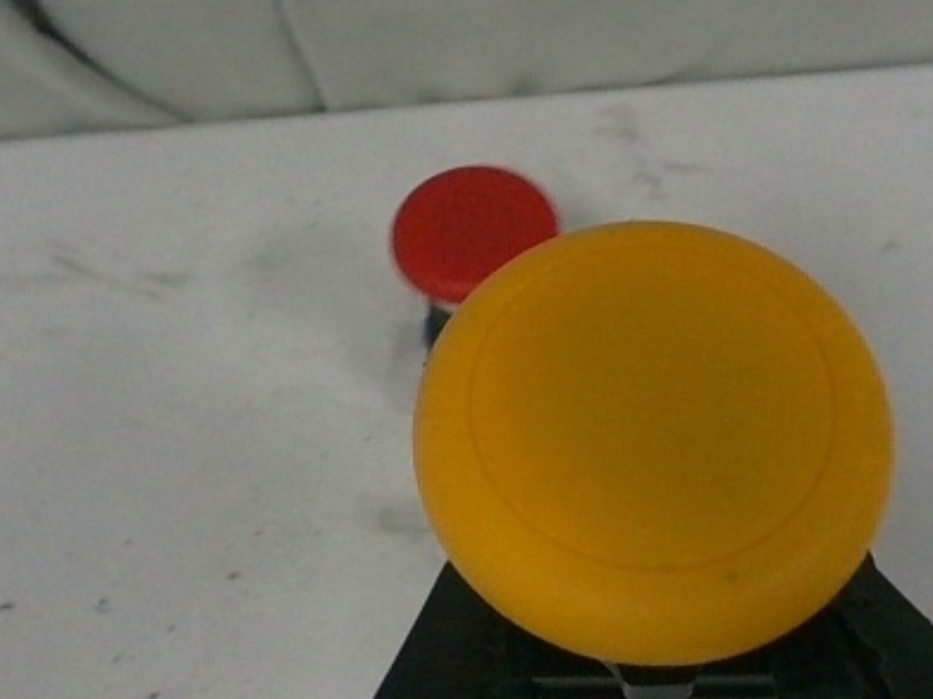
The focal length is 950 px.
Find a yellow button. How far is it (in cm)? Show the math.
Location: (657, 447)
Endpoints: (416, 442), (891, 442)
Size in pixels = 891 - 416 = 475 px
True size ≈ 3.5 cm
Depth = focal length · true size / size in pixels = 950 · 3.5 / 475 = 7.0 cm
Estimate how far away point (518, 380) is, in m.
0.071
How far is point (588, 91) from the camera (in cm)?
33.4
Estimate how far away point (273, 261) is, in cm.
30.3
